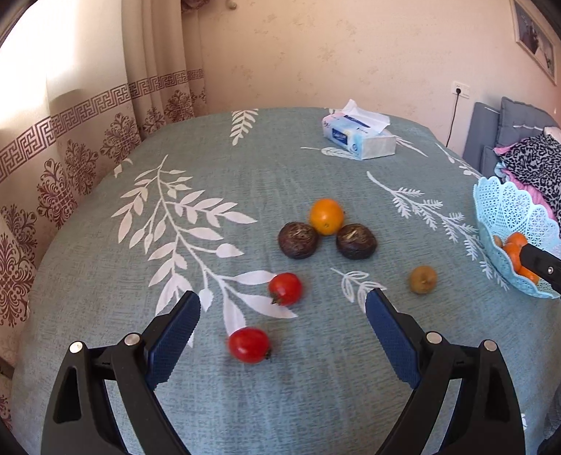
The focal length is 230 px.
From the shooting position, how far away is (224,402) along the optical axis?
115 mm

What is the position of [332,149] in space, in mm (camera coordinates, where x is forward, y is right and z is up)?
(388, 95, 144)

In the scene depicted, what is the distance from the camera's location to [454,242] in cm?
21.7

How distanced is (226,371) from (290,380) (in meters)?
0.046

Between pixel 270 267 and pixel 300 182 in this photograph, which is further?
pixel 300 182

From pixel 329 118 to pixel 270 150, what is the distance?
0.140 meters

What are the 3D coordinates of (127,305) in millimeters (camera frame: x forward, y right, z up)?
(169, -146, -74)

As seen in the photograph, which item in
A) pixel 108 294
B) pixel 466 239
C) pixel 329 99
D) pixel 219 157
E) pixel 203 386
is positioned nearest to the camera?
pixel 203 386

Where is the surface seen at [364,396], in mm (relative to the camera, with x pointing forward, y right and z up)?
(115, 58, -117)

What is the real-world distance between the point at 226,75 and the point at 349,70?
0.621 m

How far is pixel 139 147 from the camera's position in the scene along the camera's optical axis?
1.411 ft

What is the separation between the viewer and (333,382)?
126mm

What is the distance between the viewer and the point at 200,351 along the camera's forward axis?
0.475ft

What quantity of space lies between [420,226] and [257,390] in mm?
249

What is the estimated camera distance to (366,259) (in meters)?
0.210

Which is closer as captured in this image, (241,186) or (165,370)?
(165,370)

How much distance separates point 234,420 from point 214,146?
0.427 metres

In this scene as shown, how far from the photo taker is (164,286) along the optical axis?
7.43 inches

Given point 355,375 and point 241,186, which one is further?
point 241,186

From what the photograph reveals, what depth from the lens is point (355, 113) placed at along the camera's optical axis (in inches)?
15.24

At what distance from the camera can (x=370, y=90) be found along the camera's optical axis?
0.970 meters

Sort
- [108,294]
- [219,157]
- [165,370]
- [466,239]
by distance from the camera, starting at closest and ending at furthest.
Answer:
[165,370]
[108,294]
[466,239]
[219,157]

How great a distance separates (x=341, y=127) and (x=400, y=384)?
39.0 cm
